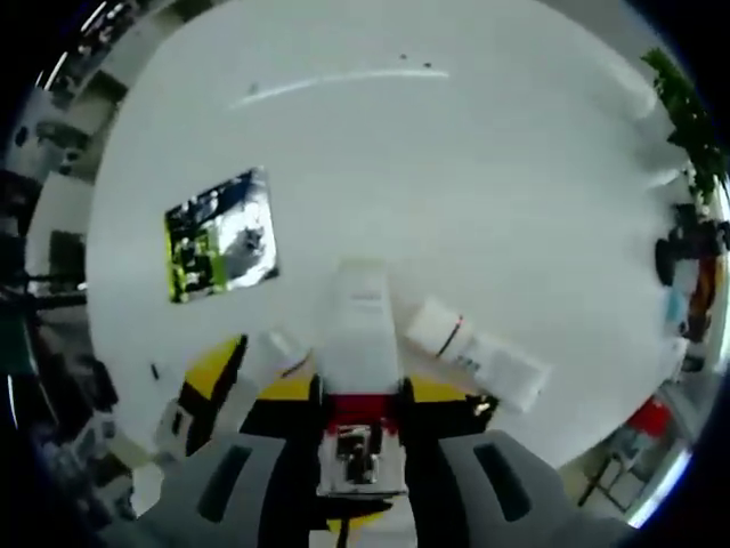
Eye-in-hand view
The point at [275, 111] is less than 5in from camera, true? no
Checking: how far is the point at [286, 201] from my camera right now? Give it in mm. 217mm
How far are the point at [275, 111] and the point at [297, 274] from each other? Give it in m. 0.192m
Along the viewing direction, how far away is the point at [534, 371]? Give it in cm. 18.5cm
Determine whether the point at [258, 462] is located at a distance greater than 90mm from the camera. no
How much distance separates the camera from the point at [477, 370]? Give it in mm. 184mm
